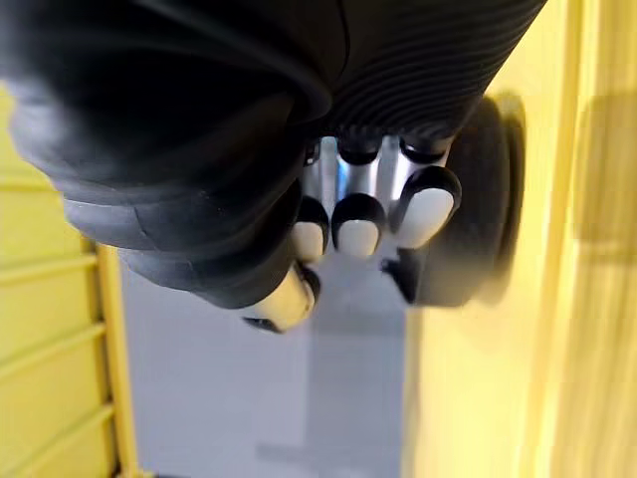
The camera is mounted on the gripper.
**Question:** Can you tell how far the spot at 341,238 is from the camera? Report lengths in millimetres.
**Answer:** Looks like 121 millimeters.

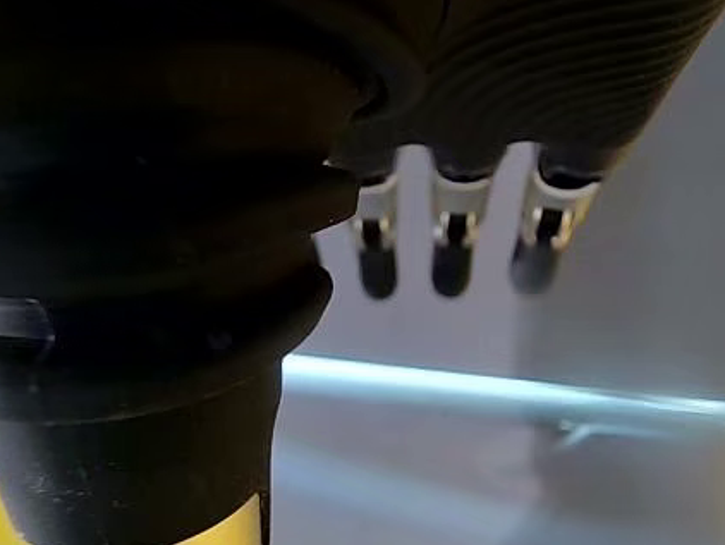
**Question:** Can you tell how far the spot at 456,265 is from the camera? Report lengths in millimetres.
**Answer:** Looks like 177 millimeters.

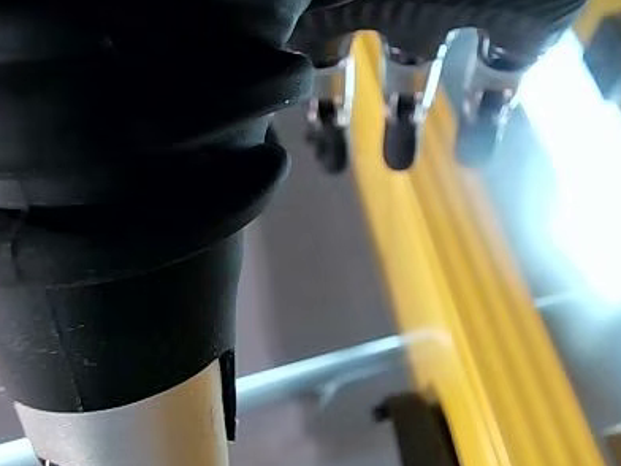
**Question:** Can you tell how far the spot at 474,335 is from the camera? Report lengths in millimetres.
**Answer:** Looks like 353 millimeters.

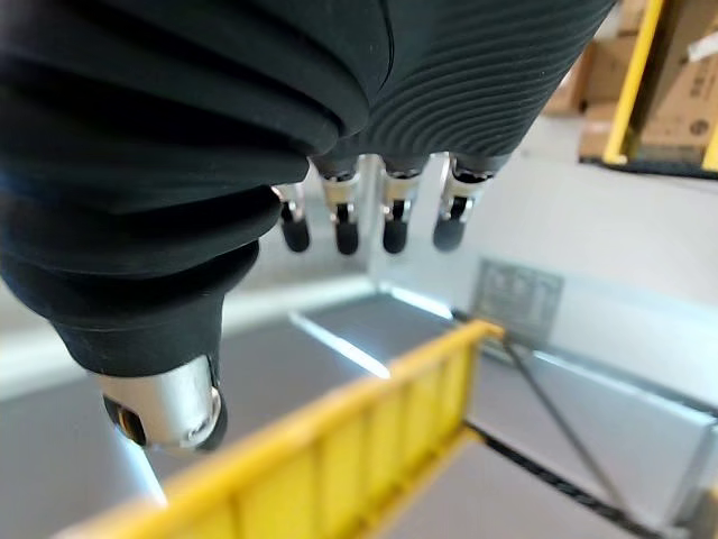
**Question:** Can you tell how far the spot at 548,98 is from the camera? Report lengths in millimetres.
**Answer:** Looks like 85 millimeters.

